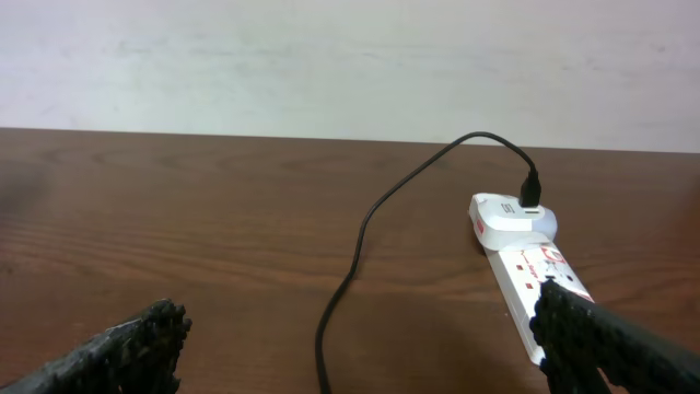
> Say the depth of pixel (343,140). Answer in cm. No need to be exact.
Roughly 62 cm.
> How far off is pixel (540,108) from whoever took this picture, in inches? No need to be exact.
Roughly 23 in.
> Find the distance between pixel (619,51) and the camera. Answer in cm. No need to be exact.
Roughly 52 cm.
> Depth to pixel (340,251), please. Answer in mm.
Roughly 371 mm.
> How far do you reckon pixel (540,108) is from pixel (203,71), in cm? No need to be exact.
Roughly 56 cm.
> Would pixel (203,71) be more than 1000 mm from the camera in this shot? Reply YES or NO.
NO.
